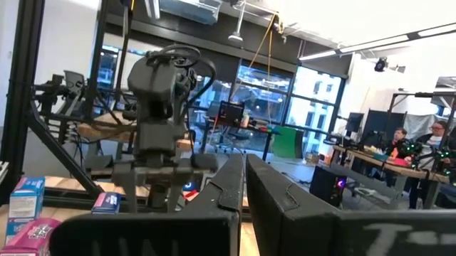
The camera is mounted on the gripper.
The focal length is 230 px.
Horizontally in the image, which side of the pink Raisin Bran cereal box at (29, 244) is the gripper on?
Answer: Right
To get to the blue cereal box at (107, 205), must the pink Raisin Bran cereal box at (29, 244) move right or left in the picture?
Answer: Right
